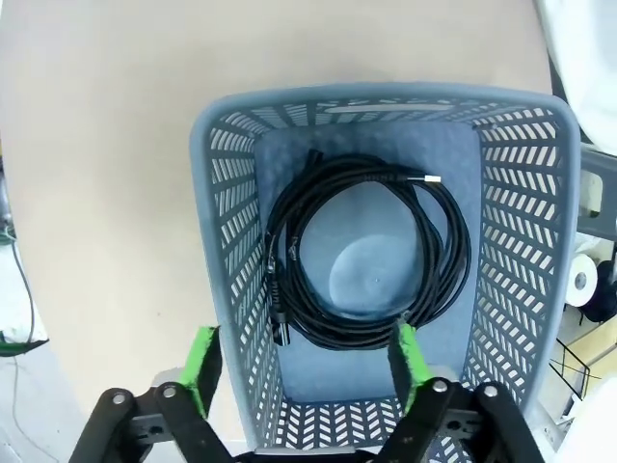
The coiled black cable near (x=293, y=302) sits 307 mm from the camera.
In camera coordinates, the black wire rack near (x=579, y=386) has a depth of 1123 mm.
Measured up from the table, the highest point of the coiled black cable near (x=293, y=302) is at 25 mm.
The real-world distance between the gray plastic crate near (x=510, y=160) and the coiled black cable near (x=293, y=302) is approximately 219 mm.
